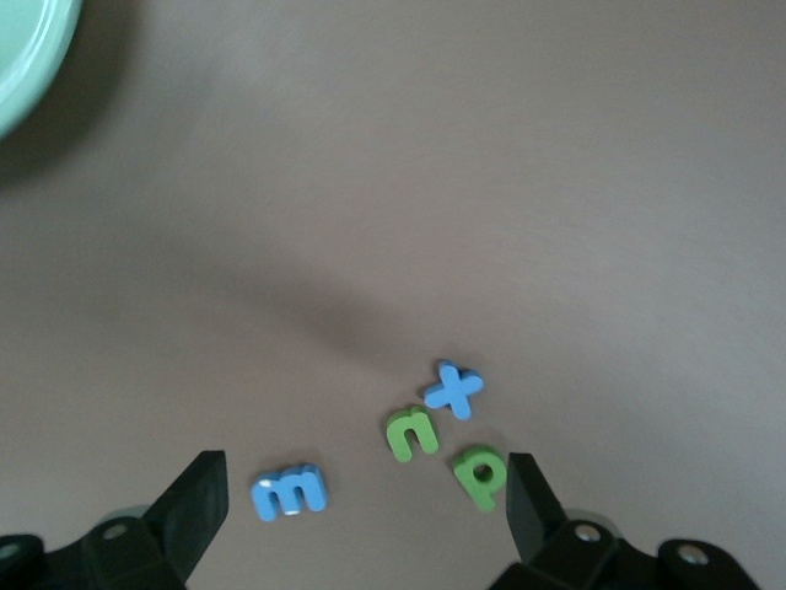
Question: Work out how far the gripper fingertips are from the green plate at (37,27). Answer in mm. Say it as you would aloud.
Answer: two hundred seven millimetres

